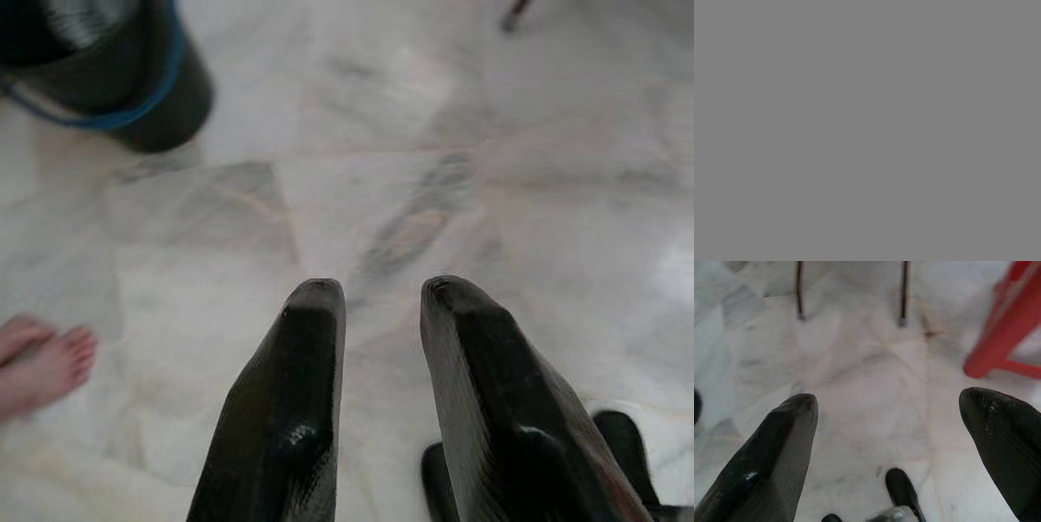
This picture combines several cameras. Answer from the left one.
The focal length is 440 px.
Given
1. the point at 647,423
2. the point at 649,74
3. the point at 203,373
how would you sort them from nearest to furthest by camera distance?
1. the point at 647,423
2. the point at 203,373
3. the point at 649,74

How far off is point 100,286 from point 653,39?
1.11 m

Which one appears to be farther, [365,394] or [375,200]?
[375,200]

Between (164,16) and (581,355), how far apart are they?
0.75 meters

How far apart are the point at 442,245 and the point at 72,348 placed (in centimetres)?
64.6

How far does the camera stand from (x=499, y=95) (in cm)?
79.3

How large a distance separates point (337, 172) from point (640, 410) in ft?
1.89

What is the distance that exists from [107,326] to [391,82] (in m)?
0.67

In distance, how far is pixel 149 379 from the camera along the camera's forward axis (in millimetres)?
719

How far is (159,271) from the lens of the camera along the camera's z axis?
2.563 feet

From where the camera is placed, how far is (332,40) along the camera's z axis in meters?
0.84

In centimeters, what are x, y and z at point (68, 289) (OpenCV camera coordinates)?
(-51.7, 4.4, 80.1)

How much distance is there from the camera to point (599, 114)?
2.604 ft

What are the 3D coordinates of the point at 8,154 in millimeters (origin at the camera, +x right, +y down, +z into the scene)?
(-695, -223, 884)

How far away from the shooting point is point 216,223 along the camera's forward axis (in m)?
0.78

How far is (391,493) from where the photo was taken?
623mm

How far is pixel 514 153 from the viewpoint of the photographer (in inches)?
29.81

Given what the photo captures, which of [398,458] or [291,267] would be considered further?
[291,267]

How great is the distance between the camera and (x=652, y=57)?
2.664ft

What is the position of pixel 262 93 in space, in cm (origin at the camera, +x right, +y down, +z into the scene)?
(-17.2, -32.2, 83.1)

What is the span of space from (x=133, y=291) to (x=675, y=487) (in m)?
0.87

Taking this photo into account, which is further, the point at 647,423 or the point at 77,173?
the point at 77,173

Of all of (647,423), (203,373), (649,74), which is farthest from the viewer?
(649,74)
